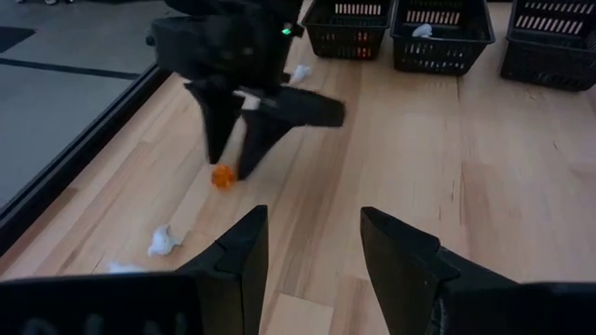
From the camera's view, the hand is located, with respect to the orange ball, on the right.
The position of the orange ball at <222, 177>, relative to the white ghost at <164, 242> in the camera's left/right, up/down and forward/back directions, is 4.0cm to the right, 5.5cm up and 3.8cm forward.
